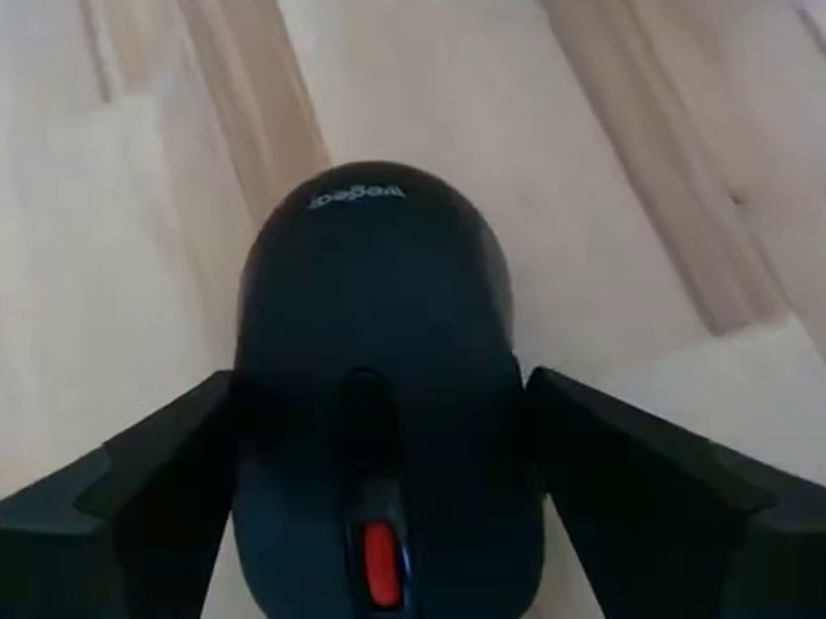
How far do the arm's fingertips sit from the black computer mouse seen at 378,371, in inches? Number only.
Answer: 0.8
